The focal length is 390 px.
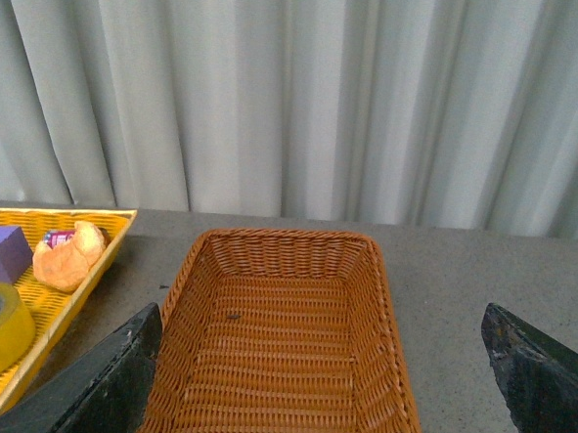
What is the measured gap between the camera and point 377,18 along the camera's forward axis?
57.4cm

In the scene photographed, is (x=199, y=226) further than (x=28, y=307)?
Yes

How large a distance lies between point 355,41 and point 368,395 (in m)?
0.478

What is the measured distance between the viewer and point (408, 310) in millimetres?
501

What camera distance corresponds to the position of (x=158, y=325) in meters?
0.101

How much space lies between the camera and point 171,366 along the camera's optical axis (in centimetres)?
37.1

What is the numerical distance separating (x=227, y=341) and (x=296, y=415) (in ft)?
0.385

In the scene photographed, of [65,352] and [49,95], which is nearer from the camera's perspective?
[65,352]

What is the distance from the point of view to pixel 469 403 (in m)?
0.385

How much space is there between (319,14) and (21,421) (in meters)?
0.588

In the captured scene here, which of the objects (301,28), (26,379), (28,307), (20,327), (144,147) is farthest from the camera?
(144,147)

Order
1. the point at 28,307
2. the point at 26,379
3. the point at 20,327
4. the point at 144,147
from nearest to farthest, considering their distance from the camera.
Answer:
the point at 26,379, the point at 20,327, the point at 28,307, the point at 144,147

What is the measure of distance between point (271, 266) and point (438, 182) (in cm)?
35.3

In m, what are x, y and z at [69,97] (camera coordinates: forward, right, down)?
(0.614, -0.349, -0.190)

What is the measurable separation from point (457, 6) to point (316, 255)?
1.320 ft

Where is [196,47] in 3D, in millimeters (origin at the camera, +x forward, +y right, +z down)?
(587, -140, -254)

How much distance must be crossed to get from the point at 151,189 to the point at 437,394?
559 millimetres

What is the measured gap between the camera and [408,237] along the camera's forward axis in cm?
66.6

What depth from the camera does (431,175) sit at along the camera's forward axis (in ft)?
2.284

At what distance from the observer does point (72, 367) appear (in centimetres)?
7.7

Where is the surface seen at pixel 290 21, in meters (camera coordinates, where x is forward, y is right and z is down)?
(0.576, 0.003, -0.287)

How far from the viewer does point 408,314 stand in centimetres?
49.5

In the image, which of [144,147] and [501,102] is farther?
[144,147]
